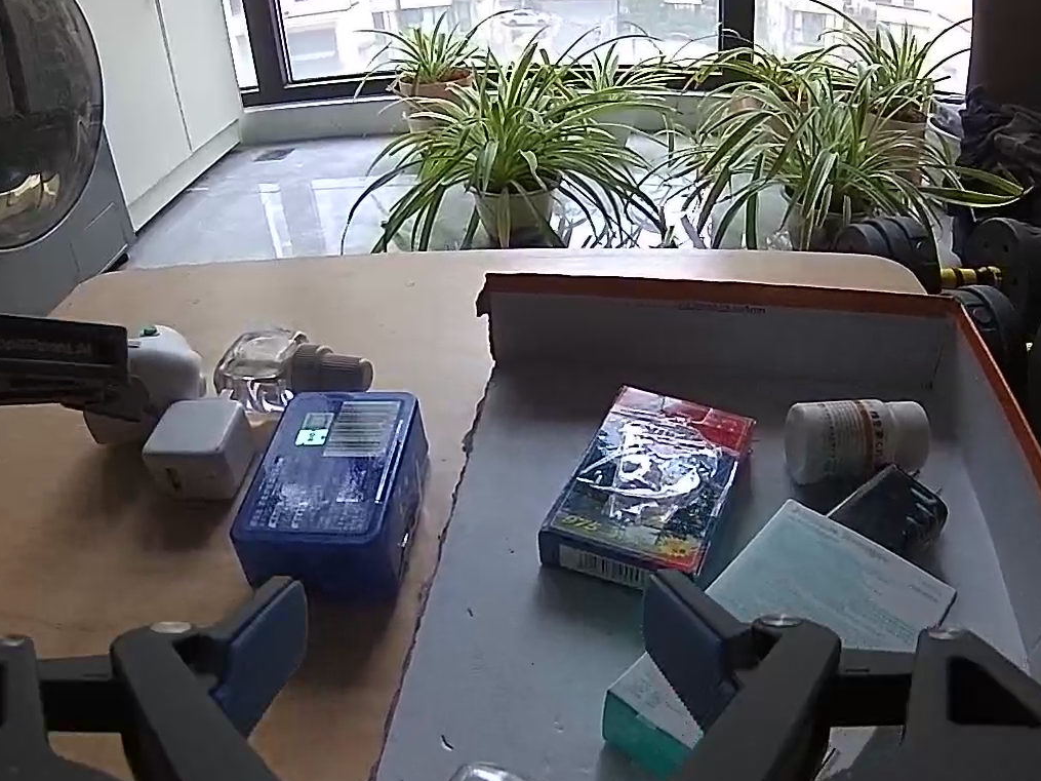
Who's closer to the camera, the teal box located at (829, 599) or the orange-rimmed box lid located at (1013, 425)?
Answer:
The teal box, I think.
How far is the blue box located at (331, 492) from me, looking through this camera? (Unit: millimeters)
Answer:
Its depth is about 274 mm.
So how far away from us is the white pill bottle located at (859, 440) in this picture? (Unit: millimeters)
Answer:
Maybe 273 mm.
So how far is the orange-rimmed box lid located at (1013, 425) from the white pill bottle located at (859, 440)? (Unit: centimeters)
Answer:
roughly 6.8 cm
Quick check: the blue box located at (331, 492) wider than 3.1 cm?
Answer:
yes
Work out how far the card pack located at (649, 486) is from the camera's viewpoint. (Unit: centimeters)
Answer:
Somewhere near 27.6 cm.
